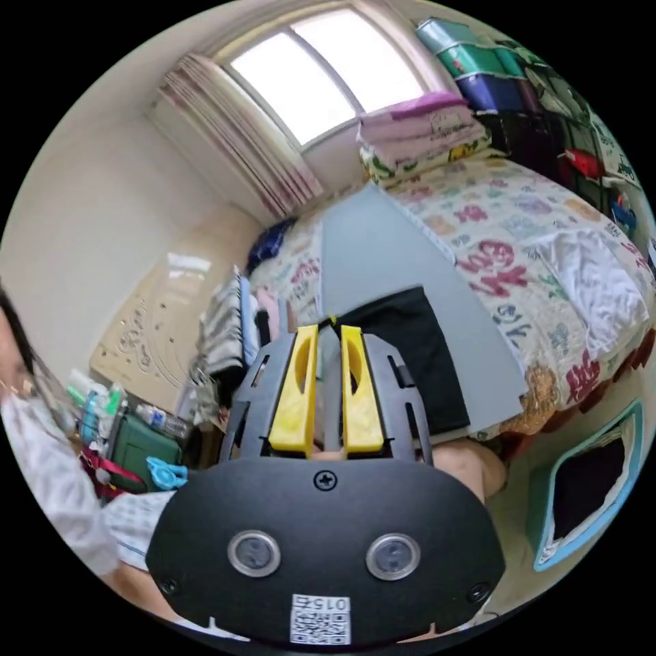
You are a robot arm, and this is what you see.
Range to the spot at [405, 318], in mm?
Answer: 672 millimetres.
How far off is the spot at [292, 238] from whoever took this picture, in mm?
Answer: 2028 millimetres.
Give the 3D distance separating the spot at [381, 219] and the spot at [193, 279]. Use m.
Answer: 1.808 metres.
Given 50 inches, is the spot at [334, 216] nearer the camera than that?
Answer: No.
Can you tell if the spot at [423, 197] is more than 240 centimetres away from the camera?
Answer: No.
